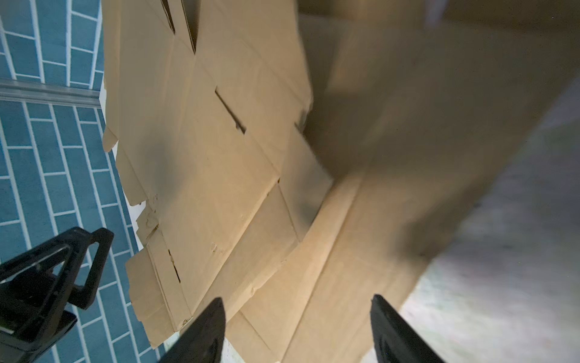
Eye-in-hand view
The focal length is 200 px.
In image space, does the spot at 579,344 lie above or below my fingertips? below
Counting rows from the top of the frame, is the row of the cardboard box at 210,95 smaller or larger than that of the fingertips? smaller
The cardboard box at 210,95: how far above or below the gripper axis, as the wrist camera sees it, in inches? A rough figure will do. 3 inches up
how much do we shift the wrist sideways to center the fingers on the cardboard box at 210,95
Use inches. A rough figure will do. 3 inches to the left
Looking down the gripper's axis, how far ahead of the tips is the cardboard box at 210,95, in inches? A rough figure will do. ~6 inches
